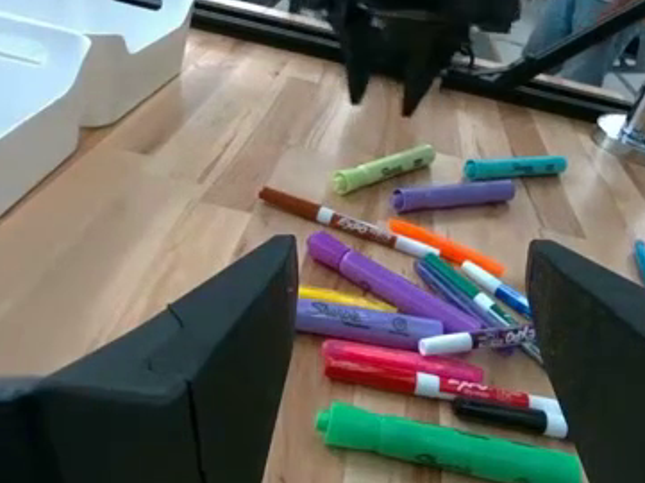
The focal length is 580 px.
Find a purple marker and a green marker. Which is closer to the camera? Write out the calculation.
Purple marker: pixel (335, 254), depth ≈ 36.8 cm
Green marker: pixel (351, 179), depth ≈ 46.0 cm
Compare the depths: 36.8 < 46.0
Answer: purple marker
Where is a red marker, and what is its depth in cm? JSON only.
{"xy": [413, 383], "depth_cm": 28.9}
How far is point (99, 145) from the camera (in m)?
0.443
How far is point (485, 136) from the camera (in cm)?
63.6
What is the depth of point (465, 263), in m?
0.401
